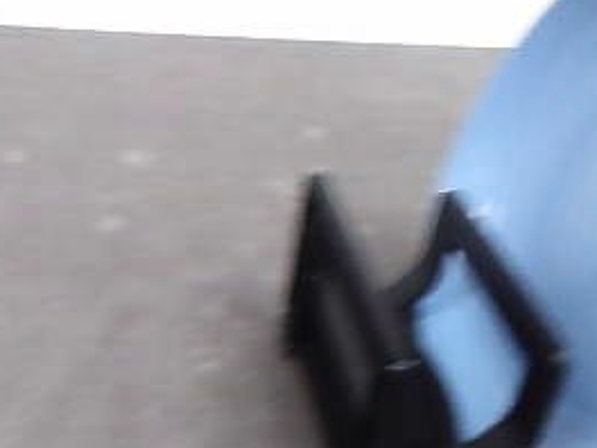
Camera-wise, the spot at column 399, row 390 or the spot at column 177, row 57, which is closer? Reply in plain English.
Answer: Of the spot at column 177, row 57 and the spot at column 399, row 390, the one nearer the lens is the spot at column 399, row 390.
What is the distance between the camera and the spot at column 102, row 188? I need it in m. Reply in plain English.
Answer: The estimated depth of the spot at column 102, row 188 from the camera is 0.525 metres.
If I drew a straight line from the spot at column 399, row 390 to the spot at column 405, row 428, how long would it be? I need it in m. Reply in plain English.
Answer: The Euclidean distance from the spot at column 399, row 390 to the spot at column 405, row 428 measures 0.016 metres.
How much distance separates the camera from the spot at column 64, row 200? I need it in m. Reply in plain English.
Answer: From where the picture was taken, the spot at column 64, row 200 is about 0.509 metres away.
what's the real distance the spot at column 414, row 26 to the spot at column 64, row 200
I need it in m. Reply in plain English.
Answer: The distance of the spot at column 414, row 26 from the spot at column 64, row 200 is about 0.353 metres.
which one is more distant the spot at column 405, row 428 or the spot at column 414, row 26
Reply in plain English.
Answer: Comparing how far the spot at column 405, row 428 and the spot at column 414, row 26 are from the camera, the farther is the spot at column 414, row 26.
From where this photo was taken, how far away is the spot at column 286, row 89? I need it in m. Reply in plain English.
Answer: Relative to the camera, the spot at column 286, row 89 sits at a depth of 0.678 metres.
